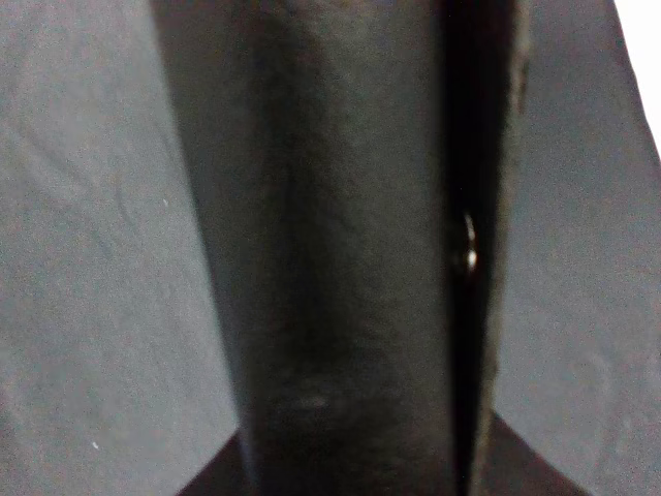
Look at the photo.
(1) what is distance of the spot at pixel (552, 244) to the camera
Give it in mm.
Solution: 288 mm.
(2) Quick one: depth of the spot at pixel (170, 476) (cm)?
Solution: 28.4 cm.
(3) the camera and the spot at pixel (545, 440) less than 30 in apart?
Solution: Yes.
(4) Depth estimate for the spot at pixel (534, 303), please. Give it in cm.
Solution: 28.7 cm.
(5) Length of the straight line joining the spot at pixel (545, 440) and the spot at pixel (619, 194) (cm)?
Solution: 11.6 cm.
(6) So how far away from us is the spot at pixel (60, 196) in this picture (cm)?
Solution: 28.6 cm.
